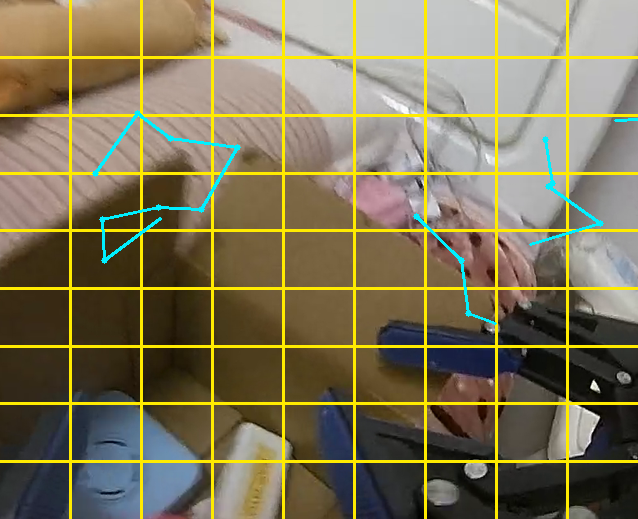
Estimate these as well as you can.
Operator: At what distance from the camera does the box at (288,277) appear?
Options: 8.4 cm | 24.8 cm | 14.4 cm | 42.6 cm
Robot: 24.8 cm
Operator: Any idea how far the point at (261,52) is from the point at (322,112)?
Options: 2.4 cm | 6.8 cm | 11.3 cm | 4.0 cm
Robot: 11.3 cm
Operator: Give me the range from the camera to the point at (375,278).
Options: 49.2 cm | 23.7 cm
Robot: 23.7 cm
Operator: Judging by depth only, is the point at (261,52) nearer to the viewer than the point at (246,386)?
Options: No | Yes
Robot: No
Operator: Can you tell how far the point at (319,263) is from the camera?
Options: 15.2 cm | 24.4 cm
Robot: 24.4 cm
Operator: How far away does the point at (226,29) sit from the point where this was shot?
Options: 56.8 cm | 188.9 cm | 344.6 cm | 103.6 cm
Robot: 56.8 cm
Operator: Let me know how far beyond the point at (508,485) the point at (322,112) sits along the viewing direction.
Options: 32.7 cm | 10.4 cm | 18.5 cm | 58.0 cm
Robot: 32.7 cm
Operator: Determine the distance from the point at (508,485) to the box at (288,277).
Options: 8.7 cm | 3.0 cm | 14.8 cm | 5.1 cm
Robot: 14.8 cm
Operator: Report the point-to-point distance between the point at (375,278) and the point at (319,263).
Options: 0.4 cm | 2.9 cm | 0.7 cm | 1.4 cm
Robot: 2.9 cm
